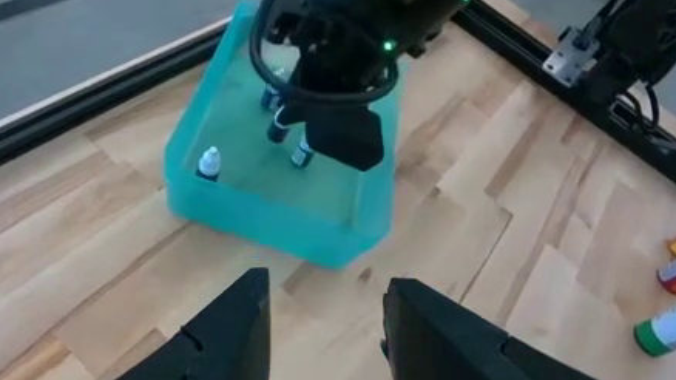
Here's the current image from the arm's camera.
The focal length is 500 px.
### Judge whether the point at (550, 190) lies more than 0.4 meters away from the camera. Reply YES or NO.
YES

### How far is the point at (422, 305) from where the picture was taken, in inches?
Approx. 3.5 inches

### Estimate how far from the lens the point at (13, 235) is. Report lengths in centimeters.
Approx. 32.9 centimeters

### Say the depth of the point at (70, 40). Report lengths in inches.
Approx. 57.5 inches

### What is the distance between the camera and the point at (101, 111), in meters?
Approx. 0.408 meters

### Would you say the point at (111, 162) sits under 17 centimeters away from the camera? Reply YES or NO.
NO

